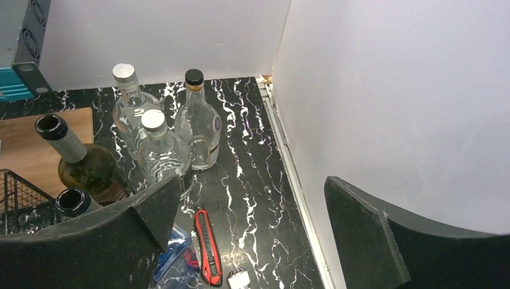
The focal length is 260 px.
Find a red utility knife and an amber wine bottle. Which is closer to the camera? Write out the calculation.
Red utility knife: at (211, 271), depth ≈ 48.3 cm
Amber wine bottle: at (89, 171), depth ≈ 36.1 cm
Compare the depths: 36.1 < 48.3
Closer: amber wine bottle
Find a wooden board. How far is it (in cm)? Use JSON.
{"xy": [29, 156], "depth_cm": 54.6}
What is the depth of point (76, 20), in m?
0.54
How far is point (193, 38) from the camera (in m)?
0.64
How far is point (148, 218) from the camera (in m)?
0.10
